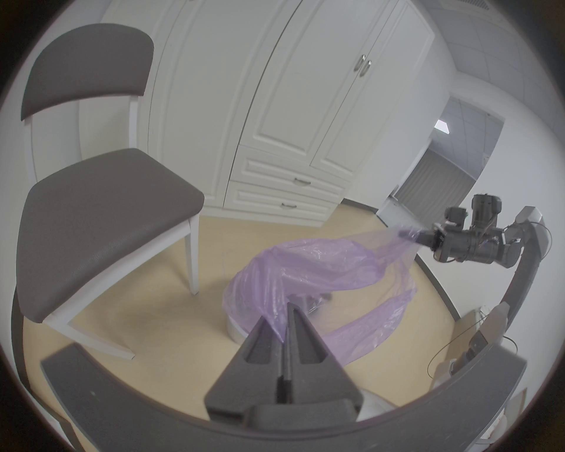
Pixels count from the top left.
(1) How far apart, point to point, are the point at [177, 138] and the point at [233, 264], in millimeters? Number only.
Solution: 619
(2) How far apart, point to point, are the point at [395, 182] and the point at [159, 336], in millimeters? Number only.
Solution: 2933
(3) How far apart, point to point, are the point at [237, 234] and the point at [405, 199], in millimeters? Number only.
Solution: 6973
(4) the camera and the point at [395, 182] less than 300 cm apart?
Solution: Yes.
